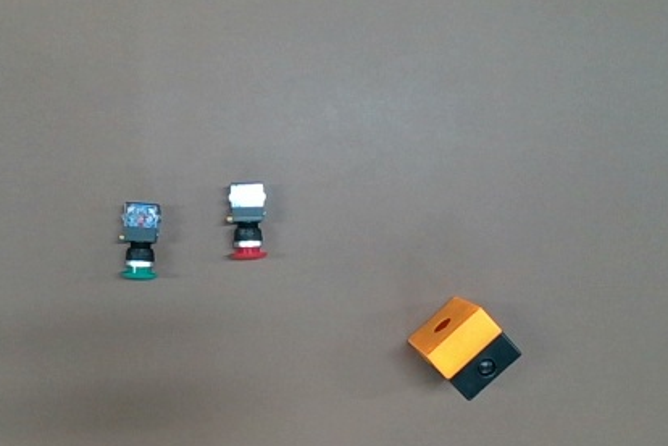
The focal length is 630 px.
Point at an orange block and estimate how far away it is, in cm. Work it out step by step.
Pixel: (449, 340)
Opposite edges: (428, 360), (482, 310)
Size in pixels = sqrt((482 - 428)^2 + (360 - 310)^2) = 74 px
Real size: about 7.2 cm
Distance from the camera = focal length * real size / size in pixels = 630 * 7.2 / 74 = 61.3 cm
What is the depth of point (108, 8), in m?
0.638
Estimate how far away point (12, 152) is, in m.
0.655
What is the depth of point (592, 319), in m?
0.690
